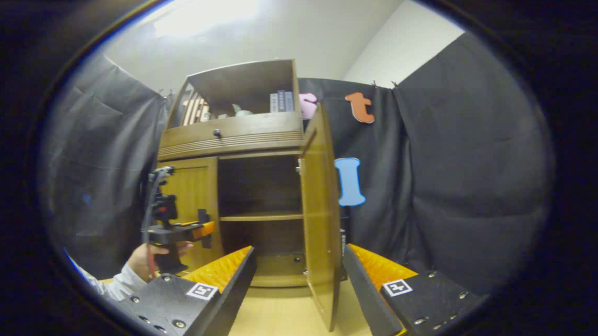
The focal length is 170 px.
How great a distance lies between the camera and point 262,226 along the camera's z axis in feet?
2.33

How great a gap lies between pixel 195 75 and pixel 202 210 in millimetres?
757

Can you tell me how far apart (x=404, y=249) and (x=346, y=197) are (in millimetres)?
538

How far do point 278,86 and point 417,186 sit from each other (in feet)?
3.21

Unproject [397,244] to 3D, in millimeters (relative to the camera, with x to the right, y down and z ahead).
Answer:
(575, 490, 745)

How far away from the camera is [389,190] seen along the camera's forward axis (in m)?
0.78

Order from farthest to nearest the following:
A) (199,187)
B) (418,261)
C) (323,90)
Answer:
(323,90)
(418,261)
(199,187)

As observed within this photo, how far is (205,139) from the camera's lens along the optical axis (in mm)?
474

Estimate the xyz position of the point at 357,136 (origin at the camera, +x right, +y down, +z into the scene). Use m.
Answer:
(0.341, -0.210, 0.913)

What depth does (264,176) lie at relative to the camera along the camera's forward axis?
29.68 inches

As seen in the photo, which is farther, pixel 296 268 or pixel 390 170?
pixel 390 170

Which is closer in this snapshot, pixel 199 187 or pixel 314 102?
pixel 199 187

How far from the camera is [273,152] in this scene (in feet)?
1.57

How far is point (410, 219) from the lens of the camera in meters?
0.76

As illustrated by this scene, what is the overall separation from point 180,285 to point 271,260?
699 millimetres

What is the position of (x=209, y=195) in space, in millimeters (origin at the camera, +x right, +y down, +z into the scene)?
(-272, 89, 447)

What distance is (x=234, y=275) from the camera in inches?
3.46

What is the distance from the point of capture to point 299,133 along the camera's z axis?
48.8 cm

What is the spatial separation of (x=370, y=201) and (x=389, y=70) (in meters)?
1.13

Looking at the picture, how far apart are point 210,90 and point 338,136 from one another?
31.08 inches

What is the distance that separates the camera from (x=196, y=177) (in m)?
0.45

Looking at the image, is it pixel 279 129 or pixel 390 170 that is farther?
pixel 390 170

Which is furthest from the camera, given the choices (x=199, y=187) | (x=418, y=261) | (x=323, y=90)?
(x=323, y=90)
